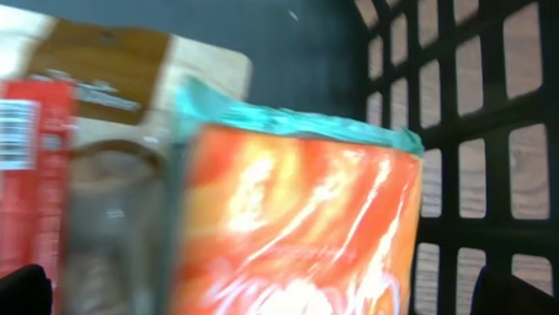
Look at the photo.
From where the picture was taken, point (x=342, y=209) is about 11cm away.
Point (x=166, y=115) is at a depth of 20cm.
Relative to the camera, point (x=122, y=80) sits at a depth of 20cm.
